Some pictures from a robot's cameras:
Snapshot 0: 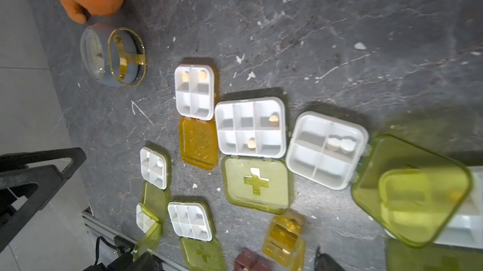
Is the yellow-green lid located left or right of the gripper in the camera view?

right

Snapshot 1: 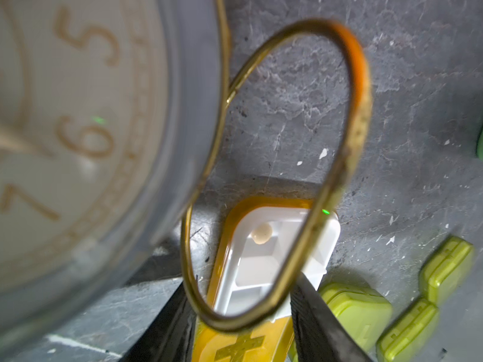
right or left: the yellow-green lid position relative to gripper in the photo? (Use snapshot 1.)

right

